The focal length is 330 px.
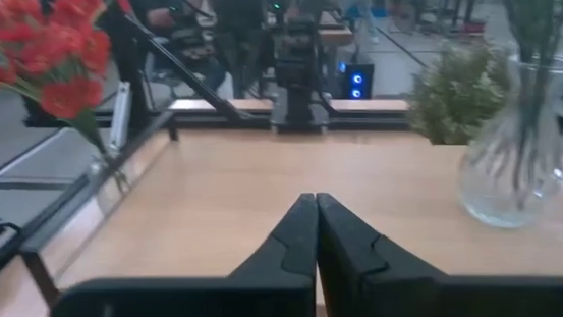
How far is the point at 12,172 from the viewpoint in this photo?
90.61 inches

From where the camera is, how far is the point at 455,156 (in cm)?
31.0

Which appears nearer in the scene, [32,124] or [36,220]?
[36,220]

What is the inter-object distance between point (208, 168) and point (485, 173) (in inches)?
8.63

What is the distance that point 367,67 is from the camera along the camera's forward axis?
265.2 cm

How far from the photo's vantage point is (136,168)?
0.974 ft

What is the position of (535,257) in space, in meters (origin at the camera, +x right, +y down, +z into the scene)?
(0.155, 0.060, 0.197)

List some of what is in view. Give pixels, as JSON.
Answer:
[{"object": "glass vase", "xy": [516, 152]}]

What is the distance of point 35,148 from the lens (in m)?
2.619

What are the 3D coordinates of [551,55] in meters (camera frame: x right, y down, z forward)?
(0.147, -0.056, 0.175)

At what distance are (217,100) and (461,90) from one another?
0.470 m

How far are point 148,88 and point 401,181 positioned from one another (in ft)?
2.041

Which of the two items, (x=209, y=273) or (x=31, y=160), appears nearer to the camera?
(x=209, y=273)

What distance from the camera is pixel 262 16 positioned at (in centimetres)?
42.9

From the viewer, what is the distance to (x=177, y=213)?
0.806 feet

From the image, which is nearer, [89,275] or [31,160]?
[89,275]

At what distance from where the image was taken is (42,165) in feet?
7.769

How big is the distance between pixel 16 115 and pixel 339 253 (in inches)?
164.42
